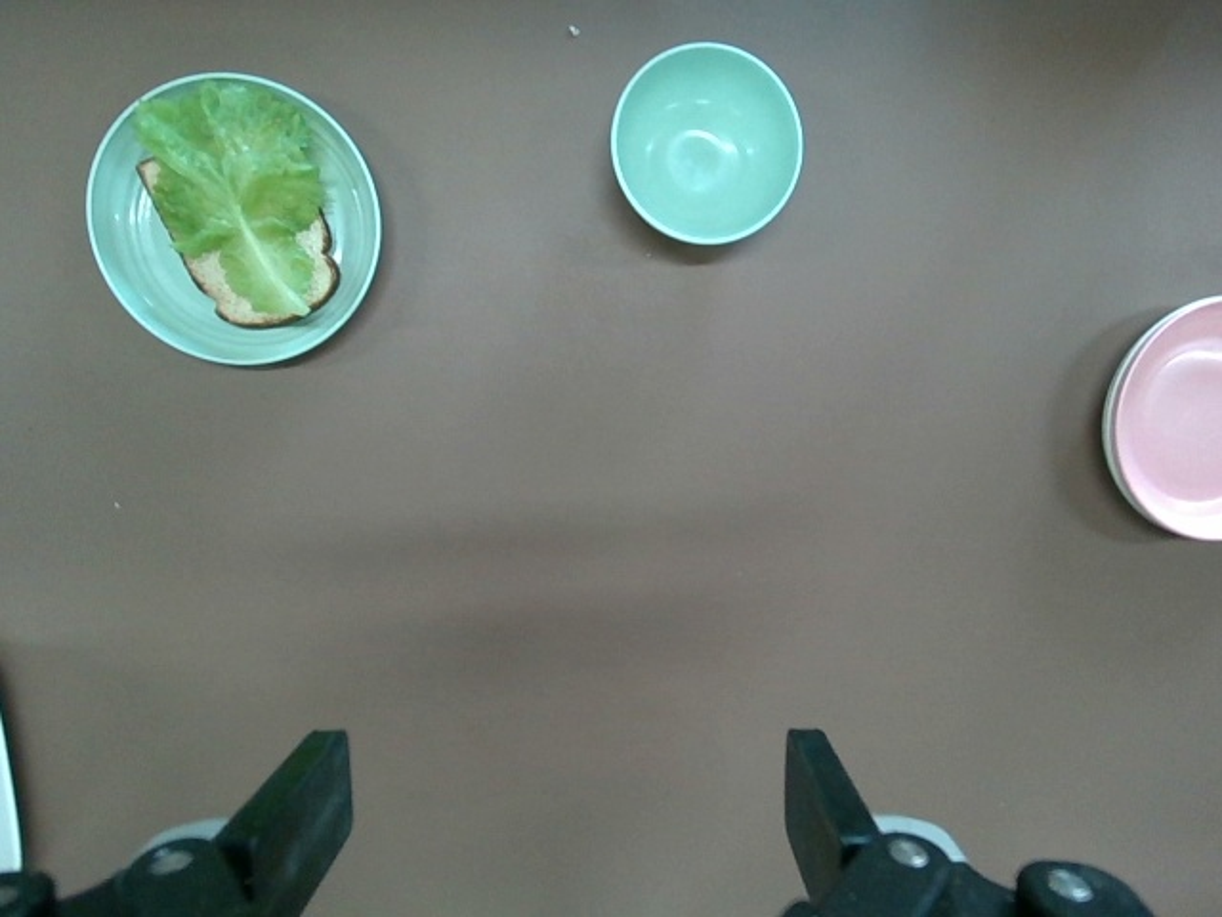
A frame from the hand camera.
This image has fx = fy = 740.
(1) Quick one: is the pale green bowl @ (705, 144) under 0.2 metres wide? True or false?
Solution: true
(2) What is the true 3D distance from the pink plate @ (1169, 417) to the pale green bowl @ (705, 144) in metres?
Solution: 0.449 metres
